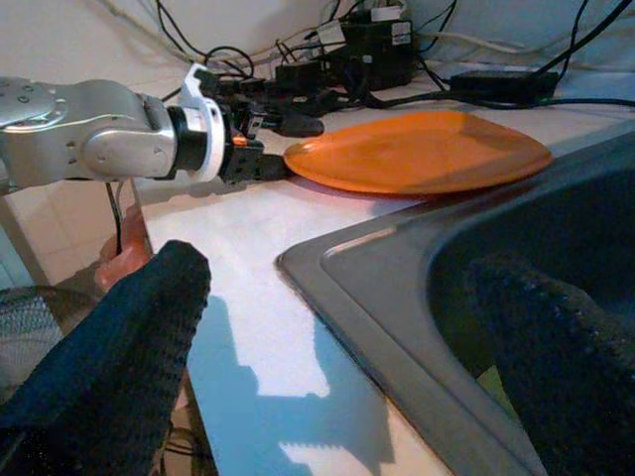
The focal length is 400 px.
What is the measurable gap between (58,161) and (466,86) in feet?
1.742

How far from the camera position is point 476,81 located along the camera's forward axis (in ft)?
1.845

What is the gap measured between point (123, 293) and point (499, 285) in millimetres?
77

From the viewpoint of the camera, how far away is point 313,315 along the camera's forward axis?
0.709ft

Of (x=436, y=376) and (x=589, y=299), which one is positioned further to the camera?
(x=436, y=376)

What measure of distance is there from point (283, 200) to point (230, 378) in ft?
0.620

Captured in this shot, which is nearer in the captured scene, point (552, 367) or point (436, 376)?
point (552, 367)

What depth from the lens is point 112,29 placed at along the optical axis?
684mm

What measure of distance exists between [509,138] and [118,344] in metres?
0.408

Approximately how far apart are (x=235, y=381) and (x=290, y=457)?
4.8 cm

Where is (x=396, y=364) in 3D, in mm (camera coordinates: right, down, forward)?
(36, 59, 177)

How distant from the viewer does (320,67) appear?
0.620 meters

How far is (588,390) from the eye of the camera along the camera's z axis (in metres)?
0.062

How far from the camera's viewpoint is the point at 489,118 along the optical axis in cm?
49.1

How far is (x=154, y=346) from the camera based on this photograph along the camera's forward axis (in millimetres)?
70

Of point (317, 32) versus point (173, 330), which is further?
point (317, 32)

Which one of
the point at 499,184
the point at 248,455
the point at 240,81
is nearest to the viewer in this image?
the point at 248,455

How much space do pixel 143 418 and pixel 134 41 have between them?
796 mm

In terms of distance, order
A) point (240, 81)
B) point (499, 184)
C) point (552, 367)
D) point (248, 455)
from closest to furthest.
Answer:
point (552, 367) < point (248, 455) < point (499, 184) < point (240, 81)

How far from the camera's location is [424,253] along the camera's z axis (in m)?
0.253

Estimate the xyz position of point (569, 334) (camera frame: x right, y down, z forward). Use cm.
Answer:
(4.3, 1.7, 6.7)

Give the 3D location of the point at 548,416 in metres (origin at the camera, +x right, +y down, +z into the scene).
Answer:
(0.042, 0.034, 0.072)

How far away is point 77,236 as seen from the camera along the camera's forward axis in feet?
2.797
